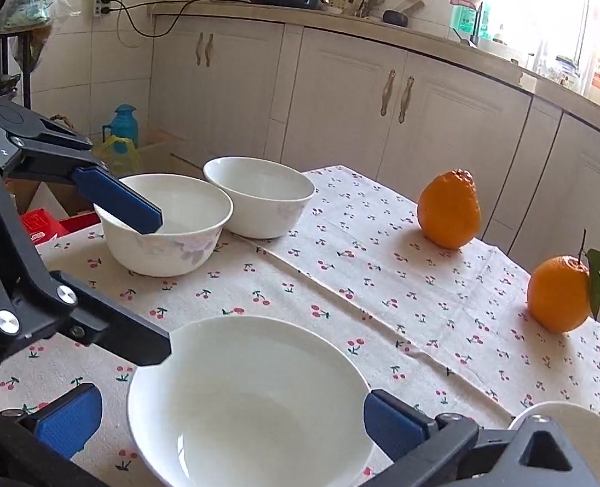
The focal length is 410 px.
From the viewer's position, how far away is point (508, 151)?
3.180 ft

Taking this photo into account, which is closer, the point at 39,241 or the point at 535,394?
the point at 535,394

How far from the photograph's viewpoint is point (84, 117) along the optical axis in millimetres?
1588

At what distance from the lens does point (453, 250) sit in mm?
487

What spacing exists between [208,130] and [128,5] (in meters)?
0.718

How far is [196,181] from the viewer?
1.168ft

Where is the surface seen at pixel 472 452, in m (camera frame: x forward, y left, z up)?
(0.080, -0.042, -0.046)

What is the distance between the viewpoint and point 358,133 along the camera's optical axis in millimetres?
1242

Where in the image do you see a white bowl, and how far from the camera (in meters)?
[251, 408], 0.212 meters

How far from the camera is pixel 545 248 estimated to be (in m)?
0.967

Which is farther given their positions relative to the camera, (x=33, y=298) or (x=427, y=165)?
(x=427, y=165)

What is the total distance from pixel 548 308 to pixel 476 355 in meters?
0.131

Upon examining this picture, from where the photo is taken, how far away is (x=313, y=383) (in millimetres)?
208

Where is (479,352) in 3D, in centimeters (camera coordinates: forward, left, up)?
(32.5, -16.0, -8.9)

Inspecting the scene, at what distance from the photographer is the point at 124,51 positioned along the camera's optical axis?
1.592m

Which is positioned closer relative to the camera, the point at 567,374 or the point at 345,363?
the point at 345,363

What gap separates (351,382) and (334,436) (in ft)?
0.096

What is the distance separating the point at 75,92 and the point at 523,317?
1.804 metres
